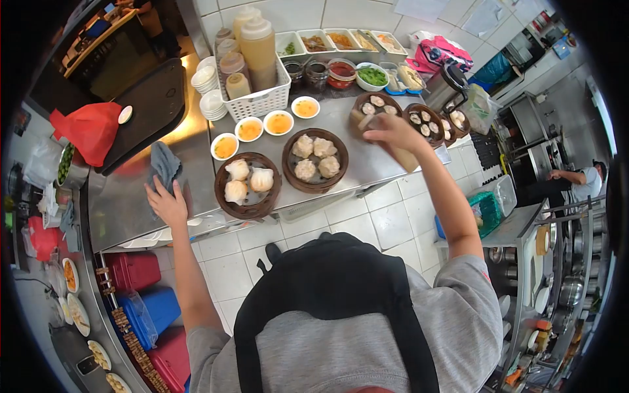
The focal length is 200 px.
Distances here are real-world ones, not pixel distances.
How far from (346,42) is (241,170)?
53.2cm

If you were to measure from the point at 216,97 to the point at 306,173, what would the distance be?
13.06 inches

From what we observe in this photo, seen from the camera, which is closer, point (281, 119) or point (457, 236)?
point (457, 236)

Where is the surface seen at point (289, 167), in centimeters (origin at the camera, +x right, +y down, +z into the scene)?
(-5.3, -7.6, 41.7)

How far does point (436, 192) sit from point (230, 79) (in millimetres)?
471

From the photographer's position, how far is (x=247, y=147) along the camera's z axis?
1.582 feet

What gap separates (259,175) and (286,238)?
3.026 ft

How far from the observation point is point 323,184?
0.423 meters

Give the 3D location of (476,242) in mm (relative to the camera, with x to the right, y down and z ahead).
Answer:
(305, 71, 285)

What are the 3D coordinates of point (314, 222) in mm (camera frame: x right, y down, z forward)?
(-2, 117, 1296)

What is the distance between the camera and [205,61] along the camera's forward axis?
41.9 cm

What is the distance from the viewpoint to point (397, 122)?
0.329 m

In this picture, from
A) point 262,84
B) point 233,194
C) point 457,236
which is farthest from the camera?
point 262,84

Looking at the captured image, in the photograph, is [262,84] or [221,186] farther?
[262,84]

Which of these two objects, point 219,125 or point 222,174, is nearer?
point 222,174

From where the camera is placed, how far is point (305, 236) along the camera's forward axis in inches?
50.84

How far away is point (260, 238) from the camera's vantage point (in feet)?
4.081

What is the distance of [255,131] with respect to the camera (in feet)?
1.537

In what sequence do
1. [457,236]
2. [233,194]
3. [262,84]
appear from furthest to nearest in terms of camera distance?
[262,84], [233,194], [457,236]

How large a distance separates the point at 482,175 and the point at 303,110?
2056mm

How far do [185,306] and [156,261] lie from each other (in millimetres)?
1244

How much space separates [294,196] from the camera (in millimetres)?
1287

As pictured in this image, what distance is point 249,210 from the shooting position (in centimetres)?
42.9
